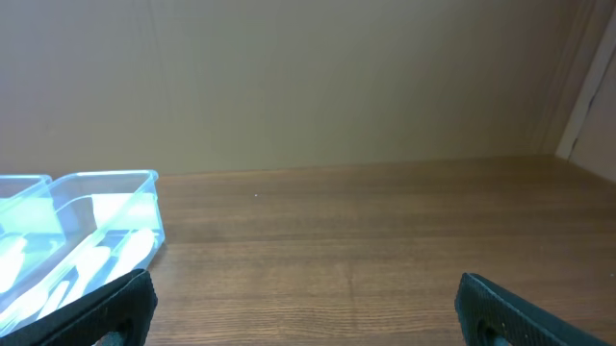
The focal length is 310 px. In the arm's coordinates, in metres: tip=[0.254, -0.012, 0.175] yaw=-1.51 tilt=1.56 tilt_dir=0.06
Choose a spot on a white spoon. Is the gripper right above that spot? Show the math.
White spoon: at (136, 250)
Where the gripper would land: below the picture
Gap right in the picture ≈ -0.224 m
Gap up in the picture ≈ 0.240 m
Picture right, in the arm's axes = (cos(yaw), sin(yaw)) = (cos(-1.51), sin(-1.51)) = (0.061, -0.998)
Picture up, in the arm's axes = (-sin(yaw), cos(yaw)) = (0.998, 0.061)
Move = gap right × picture right + gap up × picture up = -0.224 × (0.061, -0.998) + 0.240 × (0.998, 0.061) = (0.226, 0.238) m
New position = tip + move = (0.254, -0.012) + (0.226, 0.238) = (0.480, 0.226) m
Distance to move = √(0.226² + 0.238²) = 0.328 m
Lined up (within 0.02 m)? 0.328 ≥ 0.02, so no
